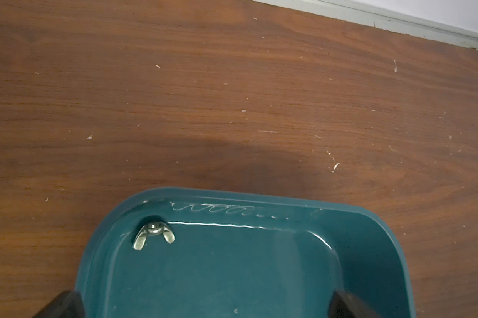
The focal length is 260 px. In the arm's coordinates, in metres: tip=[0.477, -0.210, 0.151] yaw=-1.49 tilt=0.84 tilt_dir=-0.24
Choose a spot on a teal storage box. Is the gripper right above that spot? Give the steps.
Teal storage box: pixel (232, 278)
Spot straight below the gripper: (151, 266)
Offset right in the picture ≈ 0.071 m
Offset up in the picture ≈ -0.010 m
Picture right, in the arm's axes = (cos(yaw), sin(yaw)) = (cos(-1.49), sin(-1.49)) = (0.081, -0.997)
Picture up, in the arm's axes = (-sin(yaw), cos(yaw)) = (0.997, 0.081)
Move = offset right × picture right + offset up × picture up = 0.071 × (0.081, -0.997) + (-0.010) × (0.997, 0.081) = (-0.004, -0.072) m
New position = tip + move = (0.477, -0.210) + (-0.004, -0.072) = (0.473, -0.282) m
Length of the move = √((-0.004)² + (-0.072)²) = 0.072 m
Lined up (within 0.02 m)? 0.072 ≥ 0.02, so no
